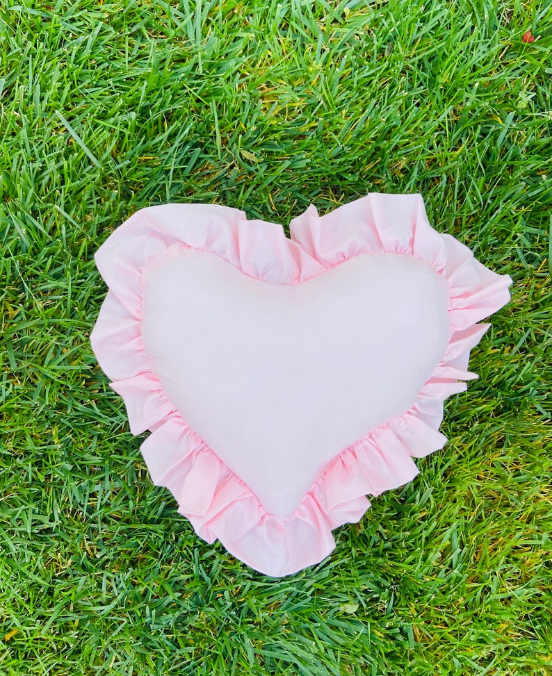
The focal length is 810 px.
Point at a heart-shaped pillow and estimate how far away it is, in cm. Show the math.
Location: (289, 360)
Opposite edges: (129, 419), (508, 280)
Span in pixels = √((508 - 129)² + (419 - 280)²) = 404 px
Real span ≈ 39.5 cm
Depth = focal length × real span / span in pixels = 810 × 39.5 / 404 = 79.2 cm
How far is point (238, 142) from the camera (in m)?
0.916
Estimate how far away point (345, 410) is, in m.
0.779
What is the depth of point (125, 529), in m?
0.947
